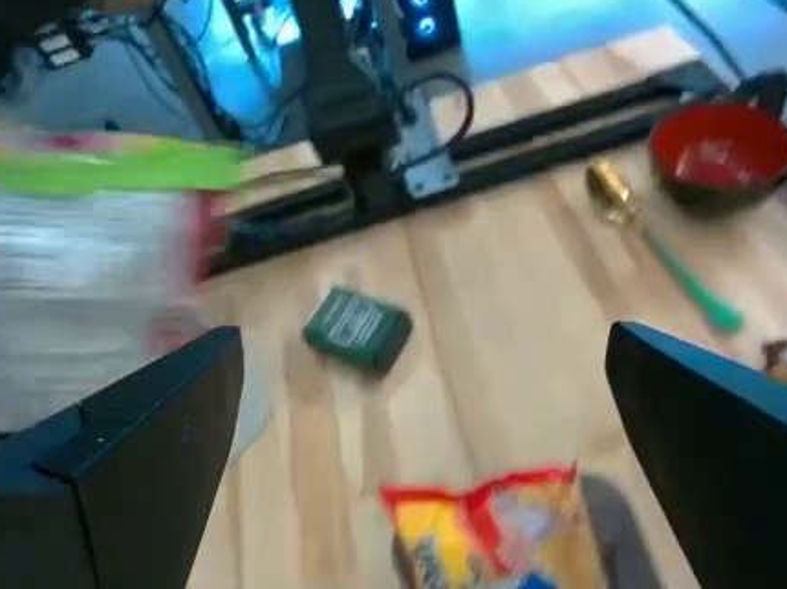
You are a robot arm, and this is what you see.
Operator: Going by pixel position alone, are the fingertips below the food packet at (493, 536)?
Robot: No
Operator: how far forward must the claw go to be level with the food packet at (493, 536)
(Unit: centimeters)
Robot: 15 centimeters
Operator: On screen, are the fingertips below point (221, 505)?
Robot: No
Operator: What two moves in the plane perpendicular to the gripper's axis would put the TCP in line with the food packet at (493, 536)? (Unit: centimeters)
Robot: Right by 5 centimeters, then down by 20 centimeters
